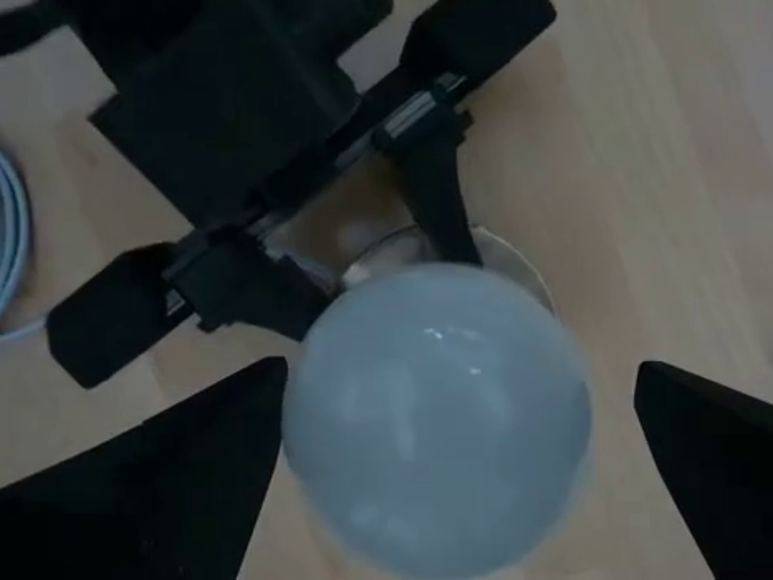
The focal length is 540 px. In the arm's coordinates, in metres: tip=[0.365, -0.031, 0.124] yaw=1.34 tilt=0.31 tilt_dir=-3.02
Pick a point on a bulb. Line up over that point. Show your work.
Bulb: at (439, 408)
Going straight down, the gripper lands at: (459, 375)
Error right in the image ≈ -0.004 m
Error up in the image ≈ -0.002 m
Image right, in the arm's axes = (cos(yaw), sin(yaw)) = (cos(1.34), sin(1.34)) = (0.229, 0.973)
Image up, in the arm's axes = (-sin(yaw), cos(yaw)) = (-0.973, 0.229)
Move = error right * image right + error up * image up = -0.004 * (0.229, 0.973) + (-0.002) * (-0.973, 0.229) = (0.001, -0.004) m
New position = tip + move = (0.365, -0.031) + (0.001, -0.004) = (0.366, -0.035) m
Distance to move = sqrt(0.001^2 + (-0.004)^2) = 0.004 m
Lined up before moving (within 0.02 m)? 0.004 < 0.02, so yes
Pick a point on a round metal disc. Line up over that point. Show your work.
Round metal disc: at (401, 249)
Going straight down, the gripper lands at: (459, 375)
Error right in the image ≈ -0.029 m
Error up in the image ≈ 0.025 m
Image right, in the arm's axes = (cos(yaw), sin(yaw)) = (cos(1.34), sin(1.34)) = (0.229, 0.973)
Image up, in the arm's axes = (-sin(yaw), cos(yaw)) = (-0.973, 0.229)
Move = error right * image right + error up * image up = -0.029 * (0.229, 0.973) + 0.025 * (-0.973, 0.229) = (-0.031, -0.022) m
New position = tip + move = (0.365, -0.031) + (-0.031, -0.022) = (0.334, -0.053) m
Distance to move = sqrt((-0.031)^2 + (-0.022)^2) = 0.038 m
Lined up before moving (within 0.02 m)? 0.038 >= 0.02, so no
